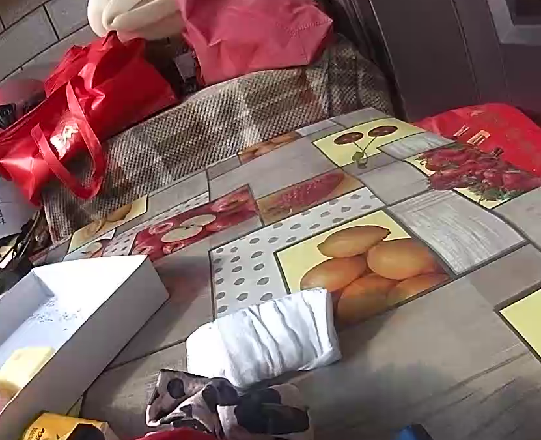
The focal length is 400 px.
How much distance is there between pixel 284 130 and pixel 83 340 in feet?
1.840

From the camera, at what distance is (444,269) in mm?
229

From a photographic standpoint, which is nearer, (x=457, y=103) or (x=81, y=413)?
(x=81, y=413)

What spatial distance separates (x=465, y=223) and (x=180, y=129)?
1.969 ft

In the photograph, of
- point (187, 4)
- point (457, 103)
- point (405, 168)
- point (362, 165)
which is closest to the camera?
point (405, 168)

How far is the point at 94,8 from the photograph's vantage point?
0.728 m

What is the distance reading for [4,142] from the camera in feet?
2.405

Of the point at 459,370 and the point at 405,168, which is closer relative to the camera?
the point at 459,370

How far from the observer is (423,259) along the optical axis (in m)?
0.245

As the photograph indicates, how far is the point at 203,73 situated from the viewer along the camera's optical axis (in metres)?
0.780

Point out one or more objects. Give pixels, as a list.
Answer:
- white box (99, 300)

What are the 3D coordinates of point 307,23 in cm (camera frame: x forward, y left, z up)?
(64.5, -6.6, 34.8)

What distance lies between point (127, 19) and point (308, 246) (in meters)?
0.702

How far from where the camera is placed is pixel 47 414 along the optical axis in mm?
197

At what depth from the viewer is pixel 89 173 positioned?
74.4cm

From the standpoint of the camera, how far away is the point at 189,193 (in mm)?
584

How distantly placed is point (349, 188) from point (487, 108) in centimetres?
47.3

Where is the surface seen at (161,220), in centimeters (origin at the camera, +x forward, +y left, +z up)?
(53.0, 14.5, 0.2)
